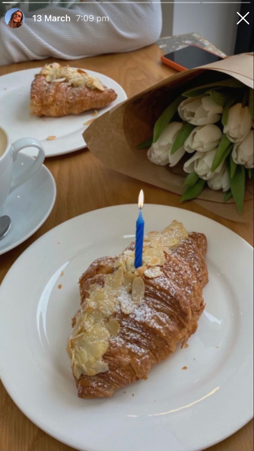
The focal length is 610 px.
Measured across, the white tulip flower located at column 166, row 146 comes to 0.041 m.
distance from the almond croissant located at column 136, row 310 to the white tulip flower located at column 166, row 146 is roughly 0.266 m
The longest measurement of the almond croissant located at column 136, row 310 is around 0.199 m.
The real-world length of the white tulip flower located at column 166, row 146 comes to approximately 0.059 m.
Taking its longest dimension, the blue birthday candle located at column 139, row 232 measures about 0.078 m.
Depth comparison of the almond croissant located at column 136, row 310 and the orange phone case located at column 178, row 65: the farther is the orange phone case.
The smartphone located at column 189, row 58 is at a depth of 1.011 m.
